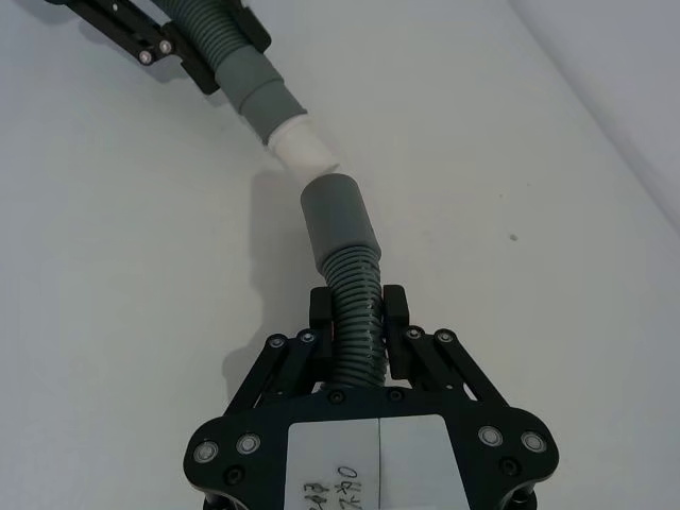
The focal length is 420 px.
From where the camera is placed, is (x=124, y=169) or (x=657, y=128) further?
(x=657, y=128)

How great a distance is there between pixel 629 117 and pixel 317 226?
0.406 metres

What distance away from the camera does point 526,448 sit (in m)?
0.103

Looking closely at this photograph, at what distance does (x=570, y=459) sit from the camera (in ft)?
0.821

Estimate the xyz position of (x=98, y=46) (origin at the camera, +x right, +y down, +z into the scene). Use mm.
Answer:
(-149, -128, 253)

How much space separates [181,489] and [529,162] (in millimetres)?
342

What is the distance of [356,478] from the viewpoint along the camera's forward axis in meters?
0.097

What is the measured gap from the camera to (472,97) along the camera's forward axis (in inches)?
14.34

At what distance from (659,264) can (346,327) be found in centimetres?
32.8

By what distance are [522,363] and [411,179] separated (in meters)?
0.147

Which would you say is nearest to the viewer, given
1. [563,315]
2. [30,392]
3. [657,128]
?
[30,392]

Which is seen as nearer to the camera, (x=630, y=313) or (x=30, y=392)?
(x=30, y=392)

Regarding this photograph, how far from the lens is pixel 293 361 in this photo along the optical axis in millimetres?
145

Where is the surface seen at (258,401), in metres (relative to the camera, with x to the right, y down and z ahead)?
(-0.026, 0.046, 0.130)

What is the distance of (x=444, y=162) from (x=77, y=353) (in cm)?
26.8

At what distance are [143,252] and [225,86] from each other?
0.328ft

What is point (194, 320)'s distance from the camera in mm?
212

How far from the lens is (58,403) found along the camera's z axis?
0.600 ft

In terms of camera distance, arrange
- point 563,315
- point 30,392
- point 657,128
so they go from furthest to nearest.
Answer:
point 657,128 → point 563,315 → point 30,392

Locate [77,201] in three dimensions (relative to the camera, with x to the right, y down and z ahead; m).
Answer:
(-0.140, -0.028, 0.218)

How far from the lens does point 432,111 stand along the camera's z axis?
33.9cm

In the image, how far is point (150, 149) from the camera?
0.240 m

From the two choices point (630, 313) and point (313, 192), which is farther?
point (630, 313)
